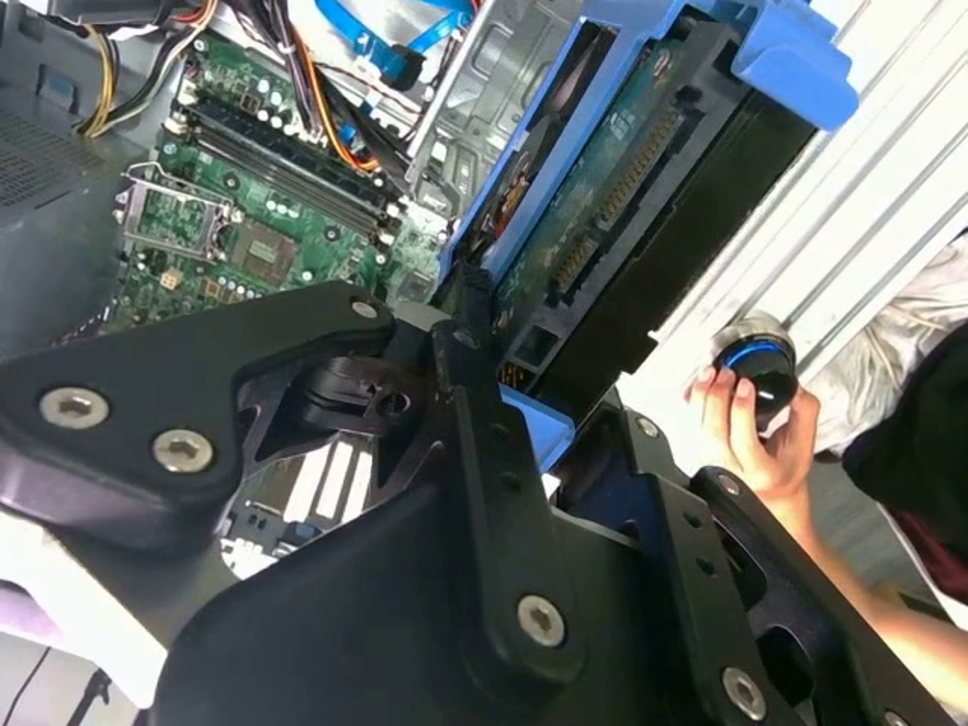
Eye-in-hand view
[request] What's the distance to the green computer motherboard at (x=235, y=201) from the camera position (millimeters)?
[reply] About 416 millimetres.
